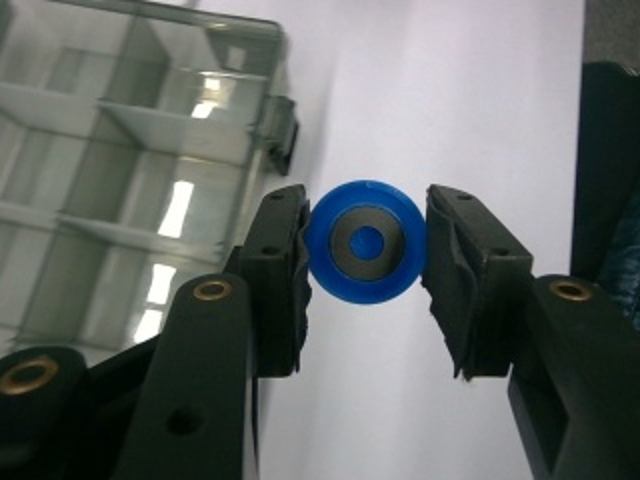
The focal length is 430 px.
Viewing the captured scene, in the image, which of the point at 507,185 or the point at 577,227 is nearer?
the point at 507,185

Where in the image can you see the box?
(65, 181)

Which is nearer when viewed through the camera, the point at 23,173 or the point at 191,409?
the point at 191,409

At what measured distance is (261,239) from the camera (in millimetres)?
82

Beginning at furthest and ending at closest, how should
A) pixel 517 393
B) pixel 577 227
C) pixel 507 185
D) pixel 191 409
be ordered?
pixel 577 227, pixel 507 185, pixel 517 393, pixel 191 409

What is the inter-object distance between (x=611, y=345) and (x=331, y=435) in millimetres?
140

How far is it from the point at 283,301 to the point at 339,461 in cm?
12.6

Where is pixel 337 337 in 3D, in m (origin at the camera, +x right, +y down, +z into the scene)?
(0.008, 0.042, 0.187)

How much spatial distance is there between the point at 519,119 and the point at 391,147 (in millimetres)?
65

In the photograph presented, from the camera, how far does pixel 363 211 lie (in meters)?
0.091

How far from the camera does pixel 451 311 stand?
0.086 m

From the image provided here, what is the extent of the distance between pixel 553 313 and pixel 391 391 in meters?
0.126

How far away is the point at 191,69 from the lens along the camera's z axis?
220mm

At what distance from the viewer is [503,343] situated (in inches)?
3.13

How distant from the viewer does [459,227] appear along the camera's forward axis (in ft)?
0.281

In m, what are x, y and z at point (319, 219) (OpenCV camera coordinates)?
(0.000, -0.004, 0.092)

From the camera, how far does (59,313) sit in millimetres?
174

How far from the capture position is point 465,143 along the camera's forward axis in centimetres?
20.6
